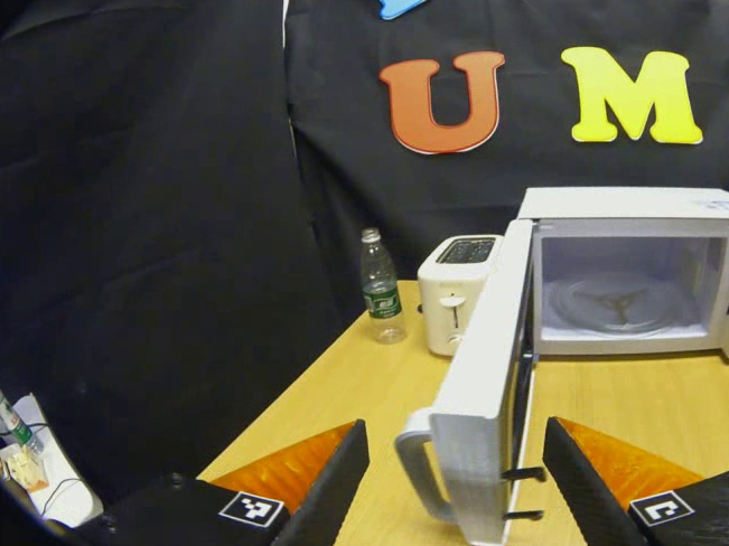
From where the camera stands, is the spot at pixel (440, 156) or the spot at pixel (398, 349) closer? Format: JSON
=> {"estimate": "spot at pixel (398, 349)"}
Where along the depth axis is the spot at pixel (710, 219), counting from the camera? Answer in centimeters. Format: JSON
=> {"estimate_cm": 27.7}
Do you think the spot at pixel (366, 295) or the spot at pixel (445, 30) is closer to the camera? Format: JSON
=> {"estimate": "spot at pixel (366, 295)"}
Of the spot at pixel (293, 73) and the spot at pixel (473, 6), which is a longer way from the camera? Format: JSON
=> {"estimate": "spot at pixel (293, 73)"}
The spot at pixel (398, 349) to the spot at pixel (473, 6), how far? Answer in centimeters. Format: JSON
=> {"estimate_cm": 93.1}
